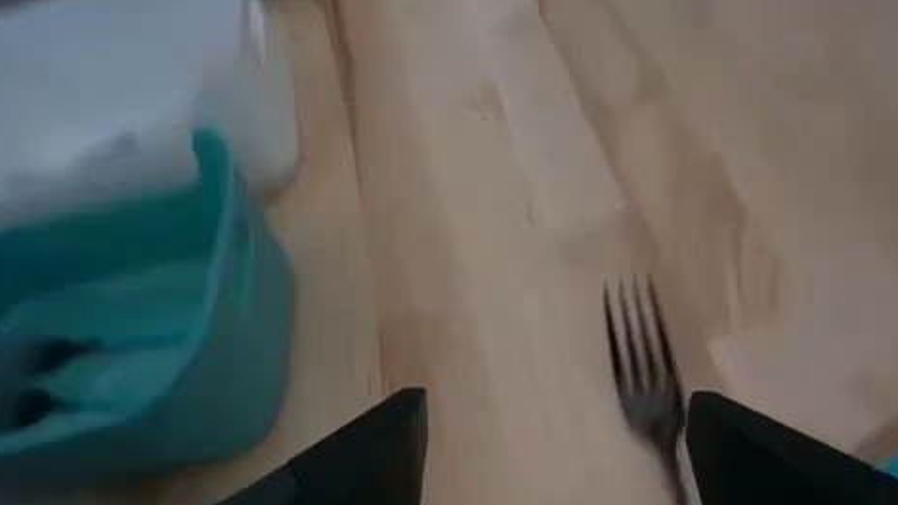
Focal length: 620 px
Prompt: To grab the teal tray at (224,331), do I steer left or right?
Response: left

Prompt: Does the dark fork at (644,383) lie closer than 300 millimeters to the tips of the claw? Reply YES or NO.
Response: YES

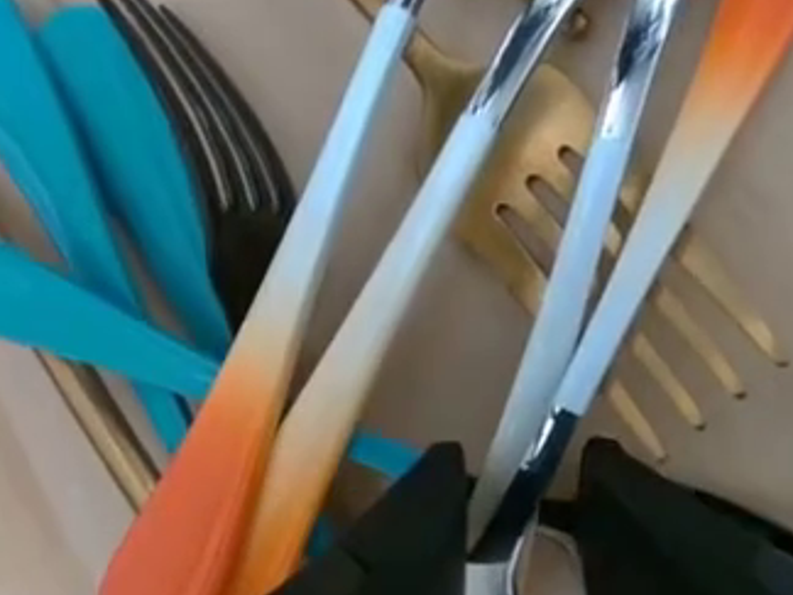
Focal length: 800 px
Prompt: To grab the dark fork at (206,123), do I steer left or right?
Response: left

Prompt: Does the gold fork at (544,130) lie closer than 75 millimeters to the tips of the claw? Reply YES or NO.
Response: YES

